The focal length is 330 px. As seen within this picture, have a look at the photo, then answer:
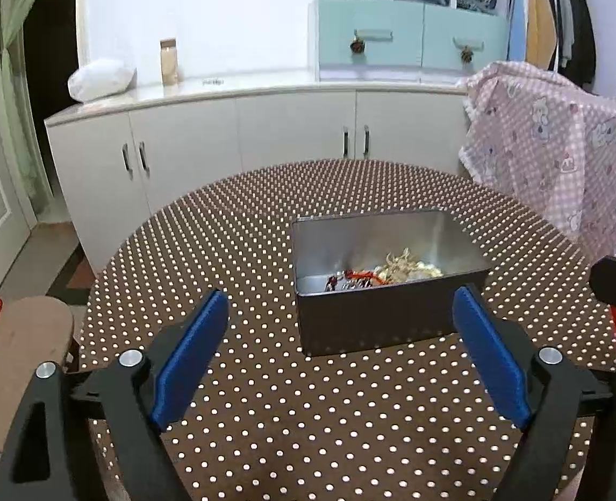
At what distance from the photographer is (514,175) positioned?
882 millimetres

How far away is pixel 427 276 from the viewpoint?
0.296 m

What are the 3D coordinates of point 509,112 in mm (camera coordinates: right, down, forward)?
(635, -420, 839)

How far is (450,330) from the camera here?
0.818ft

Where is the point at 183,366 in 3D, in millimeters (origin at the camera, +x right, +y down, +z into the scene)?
(-34, 32, 81)

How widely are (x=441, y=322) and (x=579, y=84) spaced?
1413 mm

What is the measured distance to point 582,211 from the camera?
0.707 meters

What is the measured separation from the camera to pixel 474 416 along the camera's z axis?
189 millimetres

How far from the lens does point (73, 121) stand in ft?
2.905

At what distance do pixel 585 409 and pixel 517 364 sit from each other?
24 mm

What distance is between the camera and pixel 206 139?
0.982m

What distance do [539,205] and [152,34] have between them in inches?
64.27

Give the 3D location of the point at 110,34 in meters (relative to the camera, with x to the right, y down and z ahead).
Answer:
(-0.952, -0.928, 1.084)

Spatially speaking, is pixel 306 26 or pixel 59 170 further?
pixel 306 26

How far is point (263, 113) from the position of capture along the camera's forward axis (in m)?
0.953

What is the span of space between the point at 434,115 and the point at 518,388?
3.629 feet

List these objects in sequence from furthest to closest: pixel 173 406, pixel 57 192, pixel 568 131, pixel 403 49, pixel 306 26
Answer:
1. pixel 57 192
2. pixel 306 26
3. pixel 403 49
4. pixel 568 131
5. pixel 173 406

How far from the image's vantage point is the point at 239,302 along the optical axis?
296 millimetres

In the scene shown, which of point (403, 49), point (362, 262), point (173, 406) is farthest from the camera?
point (403, 49)

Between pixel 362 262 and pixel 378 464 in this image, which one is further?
pixel 362 262

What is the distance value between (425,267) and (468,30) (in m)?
1.074

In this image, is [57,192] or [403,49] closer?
[403,49]

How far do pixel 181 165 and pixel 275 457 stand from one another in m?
1.018
